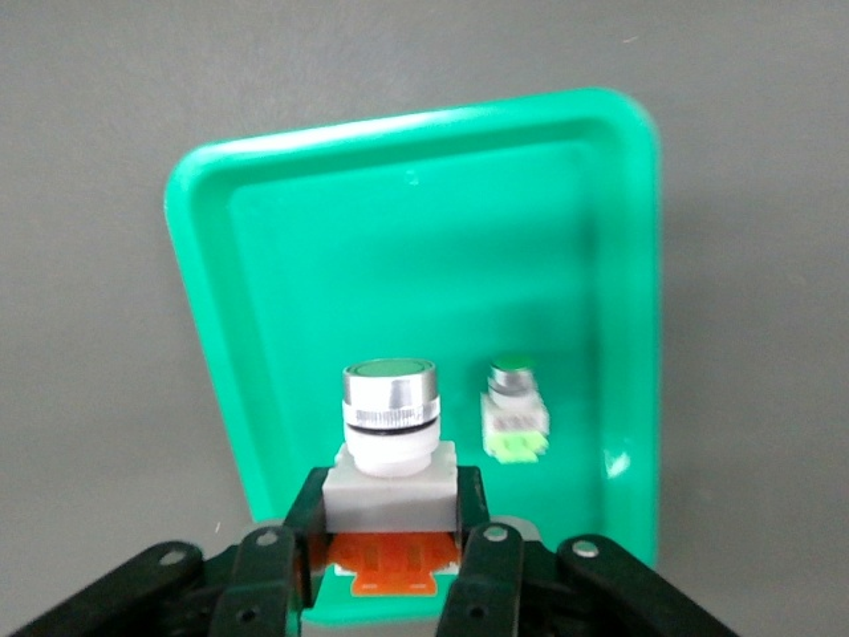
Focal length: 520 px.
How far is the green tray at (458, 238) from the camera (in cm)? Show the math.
Real size ≈ 26.5 cm
Edge pixels: (198, 326), (658, 326)
Apparent size = 658 − 198 = 460 px
Depth = focal length × real size / apparent size = 520 × 26.5 / 460 = 30.0 cm
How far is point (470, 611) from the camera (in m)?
0.09
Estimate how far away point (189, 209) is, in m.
0.28
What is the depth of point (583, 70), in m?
0.28
